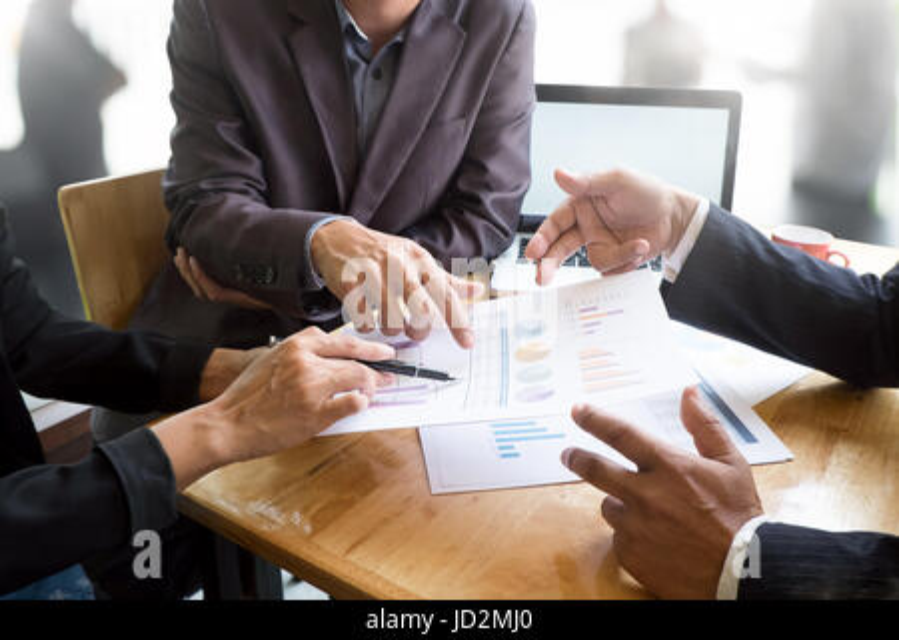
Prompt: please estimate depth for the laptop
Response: ~56.2 inches.

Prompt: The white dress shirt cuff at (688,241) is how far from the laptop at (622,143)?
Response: ~19.1 inches.

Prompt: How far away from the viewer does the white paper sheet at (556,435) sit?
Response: ~34.0 inches.

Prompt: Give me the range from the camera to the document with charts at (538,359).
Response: ~33.5 inches.

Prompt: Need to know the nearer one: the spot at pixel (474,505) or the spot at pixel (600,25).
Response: The spot at pixel (474,505).

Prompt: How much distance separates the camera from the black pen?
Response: ~33.6 inches.

